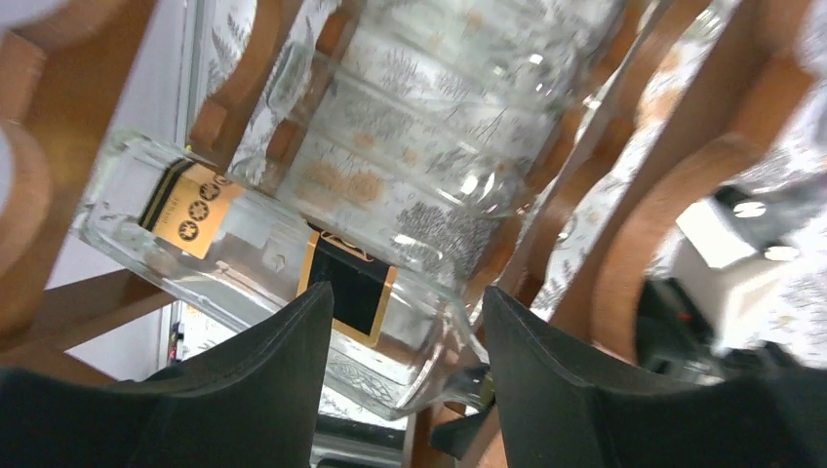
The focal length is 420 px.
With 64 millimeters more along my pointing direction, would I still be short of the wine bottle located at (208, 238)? no
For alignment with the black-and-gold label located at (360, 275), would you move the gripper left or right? left
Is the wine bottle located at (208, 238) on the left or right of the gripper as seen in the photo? left
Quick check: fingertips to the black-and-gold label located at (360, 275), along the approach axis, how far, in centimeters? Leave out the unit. 3.2
